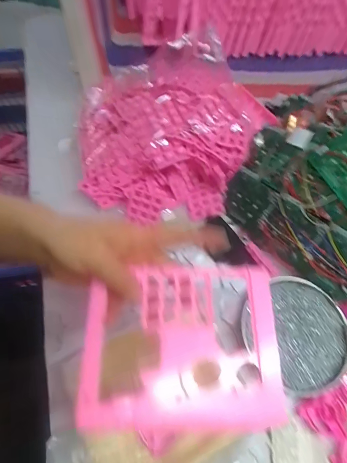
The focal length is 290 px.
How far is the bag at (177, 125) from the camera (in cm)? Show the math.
Edge pixels: (80, 121), (276, 121)
True size ≈ 29.1 cm
Apparent size = 276 − 80 = 196 px
Depth = focal length × true size / apparent size = 290 × 29.1 / 196 = 43.1 cm
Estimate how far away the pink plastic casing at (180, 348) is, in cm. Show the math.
Edge pixels: (83, 350), (278, 350)
True size ≈ 16.5 cm
Apparent size = 278 − 83 = 195 px
Depth = focal length × true size / apparent size = 290 × 16.5 / 195 = 24.5 cm
